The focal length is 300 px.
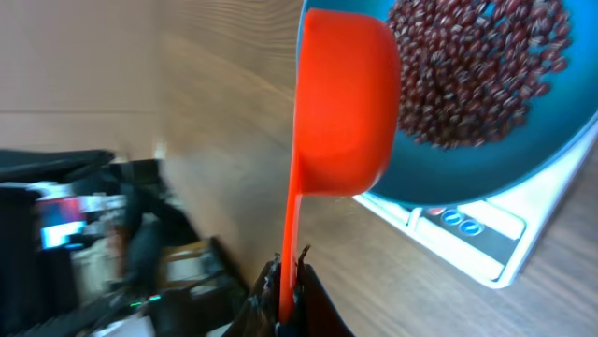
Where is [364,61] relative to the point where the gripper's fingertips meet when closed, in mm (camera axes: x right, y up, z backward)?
(21, 67, 3)

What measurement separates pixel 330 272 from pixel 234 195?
10.18 inches

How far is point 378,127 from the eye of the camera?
0.09 metres

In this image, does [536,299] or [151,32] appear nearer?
[536,299]

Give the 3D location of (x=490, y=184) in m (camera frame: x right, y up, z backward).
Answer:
(0.088, -0.008, -0.138)

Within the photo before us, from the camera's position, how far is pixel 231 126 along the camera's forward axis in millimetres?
539

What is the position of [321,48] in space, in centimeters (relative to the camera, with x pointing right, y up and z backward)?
(0.8, 3.6, -9.2)

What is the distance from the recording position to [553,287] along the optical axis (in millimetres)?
198

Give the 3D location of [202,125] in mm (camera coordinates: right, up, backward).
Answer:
(-200, 87, -643)

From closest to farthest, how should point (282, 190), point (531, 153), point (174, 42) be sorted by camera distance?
1. point (531, 153)
2. point (282, 190)
3. point (174, 42)

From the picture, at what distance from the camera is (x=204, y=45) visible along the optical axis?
589 millimetres

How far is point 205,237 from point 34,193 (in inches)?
20.07

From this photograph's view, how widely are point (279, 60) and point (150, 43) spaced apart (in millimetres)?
572

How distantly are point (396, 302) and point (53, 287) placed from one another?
0.29 meters

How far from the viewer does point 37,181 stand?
0.22m

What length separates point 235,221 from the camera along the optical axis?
0.57 m

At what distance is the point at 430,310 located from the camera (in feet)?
0.89

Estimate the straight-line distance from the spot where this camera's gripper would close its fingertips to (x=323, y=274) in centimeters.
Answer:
30.9

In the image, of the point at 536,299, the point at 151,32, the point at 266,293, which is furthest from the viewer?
the point at 151,32

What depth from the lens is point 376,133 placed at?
0.09 meters

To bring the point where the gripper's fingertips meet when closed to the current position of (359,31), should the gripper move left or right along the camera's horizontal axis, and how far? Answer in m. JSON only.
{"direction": "right", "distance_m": 0.020}

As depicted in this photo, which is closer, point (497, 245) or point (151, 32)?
point (497, 245)

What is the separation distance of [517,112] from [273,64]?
0.31m

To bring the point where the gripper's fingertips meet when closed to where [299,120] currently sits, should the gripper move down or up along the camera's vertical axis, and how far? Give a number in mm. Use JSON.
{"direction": "up", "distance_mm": 49}

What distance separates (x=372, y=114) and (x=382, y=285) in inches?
10.51

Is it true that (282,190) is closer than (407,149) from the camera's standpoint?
No

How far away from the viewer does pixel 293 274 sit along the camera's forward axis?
0.08m
